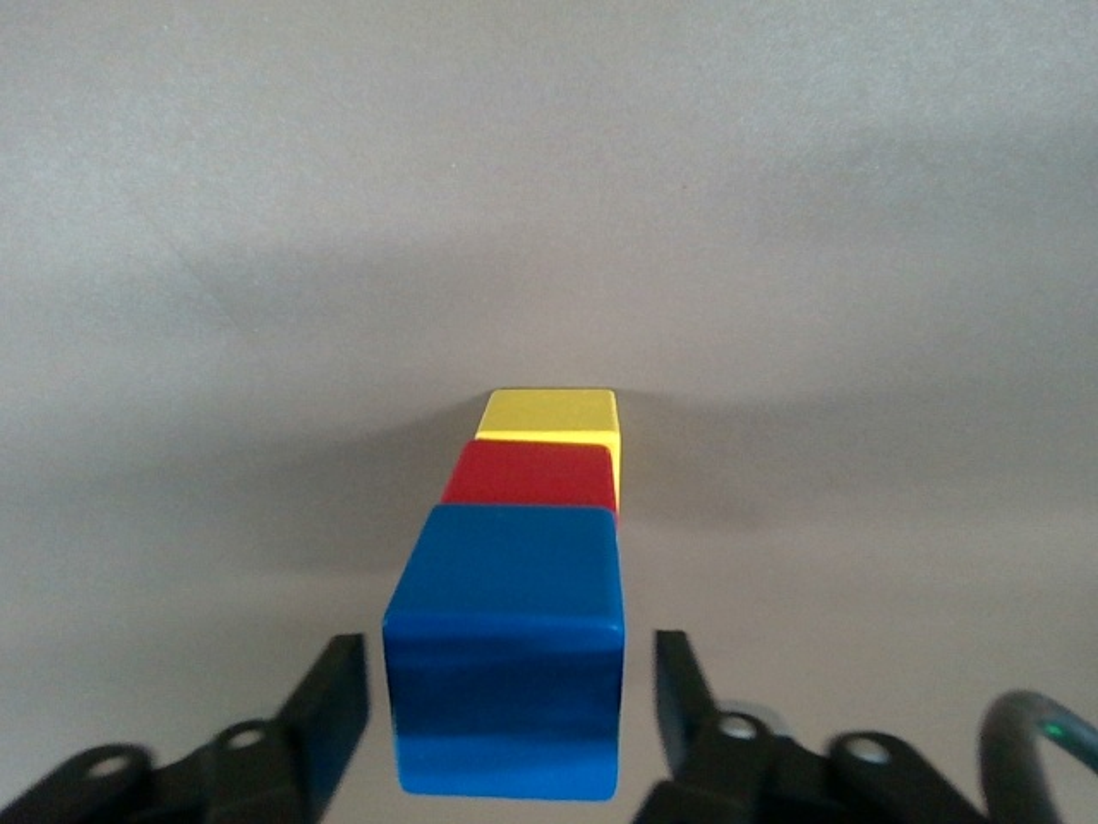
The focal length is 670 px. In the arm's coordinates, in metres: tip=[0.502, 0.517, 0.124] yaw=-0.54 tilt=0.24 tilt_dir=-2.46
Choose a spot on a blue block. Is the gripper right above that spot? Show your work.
Blue block: pixel (505, 617)
Where the gripper would land: (509, 656)
Offset right in the picture ≈ 0.003 m
Offset up in the picture ≈ 0.028 m
Picture right, in the arm's axes = (cos(yaw), sin(yaw)) = (cos(-0.54), sin(-0.54)) = (0.858, -0.514)
Picture up, in the arm's axes = (-sin(yaw), cos(yaw)) = (0.514, 0.858)
Move = offset right * picture right + offset up * picture up = 0.003 * (0.858, -0.514) + 0.028 * (0.514, 0.858) = (0.017, 0.022) m
Goal = tip + move = (0.502, 0.517) + (0.017, 0.022) = (0.519, 0.539) m
Length of the move = sqrt(0.017^2 + 0.022^2) = 0.028 m
Lined up (within 0.02 m)? 0.028 >= 0.02, so no
